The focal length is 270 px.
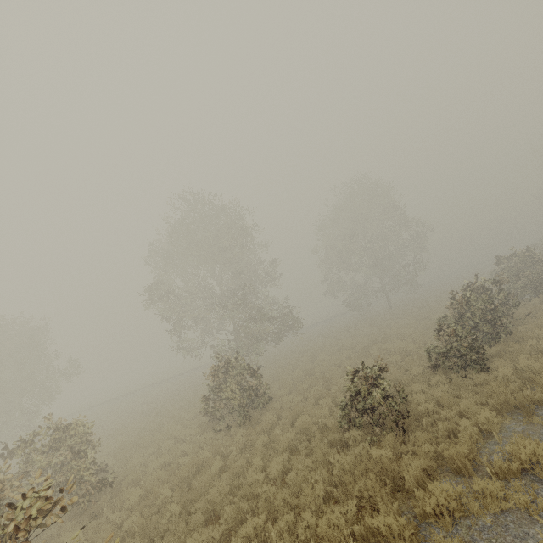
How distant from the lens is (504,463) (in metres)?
5.95

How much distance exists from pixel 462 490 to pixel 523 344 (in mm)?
8901

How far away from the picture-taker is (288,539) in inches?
225

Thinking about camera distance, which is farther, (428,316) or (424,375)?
(428,316)

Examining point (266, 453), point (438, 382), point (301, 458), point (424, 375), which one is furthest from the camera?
point (424, 375)

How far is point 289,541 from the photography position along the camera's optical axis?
5.71 m

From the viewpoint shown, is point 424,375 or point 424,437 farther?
point 424,375

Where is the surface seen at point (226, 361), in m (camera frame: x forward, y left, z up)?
(14.11, 2.31, -4.65)

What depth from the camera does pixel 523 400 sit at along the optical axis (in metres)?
7.20

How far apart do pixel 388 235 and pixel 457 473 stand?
1328 inches

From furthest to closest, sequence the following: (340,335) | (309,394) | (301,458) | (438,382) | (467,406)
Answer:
(340,335)
(309,394)
(438,382)
(301,458)
(467,406)

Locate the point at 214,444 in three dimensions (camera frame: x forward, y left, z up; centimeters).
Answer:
(1193, 252, -759)

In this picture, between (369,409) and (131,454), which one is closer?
(369,409)

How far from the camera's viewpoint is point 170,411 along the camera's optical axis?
2003 centimetres

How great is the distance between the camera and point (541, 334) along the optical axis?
11562 mm

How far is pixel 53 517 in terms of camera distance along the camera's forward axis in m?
4.72

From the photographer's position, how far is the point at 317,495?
6.35 metres

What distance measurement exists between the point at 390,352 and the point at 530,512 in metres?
13.2

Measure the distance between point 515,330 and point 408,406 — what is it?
883 centimetres
